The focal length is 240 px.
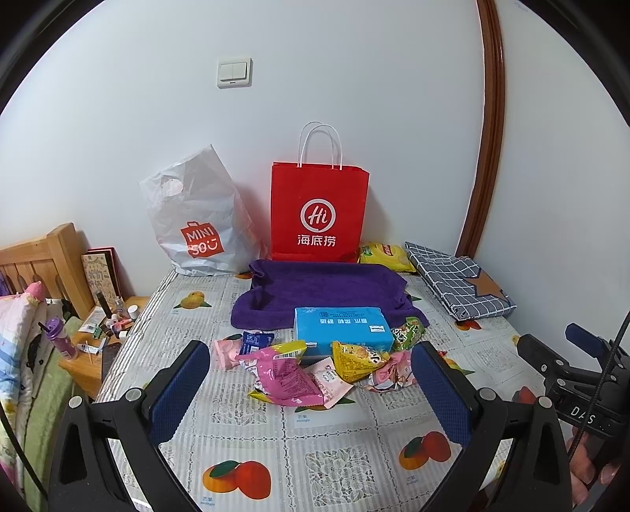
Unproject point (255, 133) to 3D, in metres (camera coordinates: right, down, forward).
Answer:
(-0.143, -0.361, 0.538)

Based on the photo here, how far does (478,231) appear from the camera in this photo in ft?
2.307

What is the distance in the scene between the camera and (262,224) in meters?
0.677

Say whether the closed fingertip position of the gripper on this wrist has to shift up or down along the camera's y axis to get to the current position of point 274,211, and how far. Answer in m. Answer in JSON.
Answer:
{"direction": "up", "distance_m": 0.181}

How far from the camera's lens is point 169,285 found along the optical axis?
0.532 metres

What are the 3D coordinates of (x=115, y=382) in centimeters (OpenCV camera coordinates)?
(-32.2, 18.0, 27.2)

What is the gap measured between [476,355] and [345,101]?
673mm

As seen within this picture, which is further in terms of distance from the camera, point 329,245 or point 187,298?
point 329,245

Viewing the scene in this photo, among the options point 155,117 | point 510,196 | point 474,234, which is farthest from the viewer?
point 474,234

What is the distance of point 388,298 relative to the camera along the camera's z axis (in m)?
0.535

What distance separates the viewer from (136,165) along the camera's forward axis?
52.0 cm

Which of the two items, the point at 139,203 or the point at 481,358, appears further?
the point at 139,203

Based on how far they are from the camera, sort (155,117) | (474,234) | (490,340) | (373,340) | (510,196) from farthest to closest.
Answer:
(474,234), (510,196), (155,117), (490,340), (373,340)

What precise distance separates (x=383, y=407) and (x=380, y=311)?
17.3cm

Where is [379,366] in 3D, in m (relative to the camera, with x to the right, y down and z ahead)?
(0.094, 0.128, 0.308)

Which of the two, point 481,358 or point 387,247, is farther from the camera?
point 387,247

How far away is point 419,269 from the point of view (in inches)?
24.43

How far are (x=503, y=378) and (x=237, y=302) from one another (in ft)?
1.781

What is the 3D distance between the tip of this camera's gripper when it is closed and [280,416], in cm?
22.0

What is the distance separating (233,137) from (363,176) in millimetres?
346

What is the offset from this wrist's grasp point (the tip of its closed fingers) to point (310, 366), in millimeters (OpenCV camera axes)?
(0, 109, 225)

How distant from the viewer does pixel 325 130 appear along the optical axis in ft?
1.822

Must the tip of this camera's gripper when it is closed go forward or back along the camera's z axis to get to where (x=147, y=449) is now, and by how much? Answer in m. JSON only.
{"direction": "back", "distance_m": 0.091}

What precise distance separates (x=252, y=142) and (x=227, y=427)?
0.616 meters

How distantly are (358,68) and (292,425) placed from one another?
779 mm

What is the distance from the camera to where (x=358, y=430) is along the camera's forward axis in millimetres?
269

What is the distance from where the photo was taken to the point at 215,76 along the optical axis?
17.04 inches
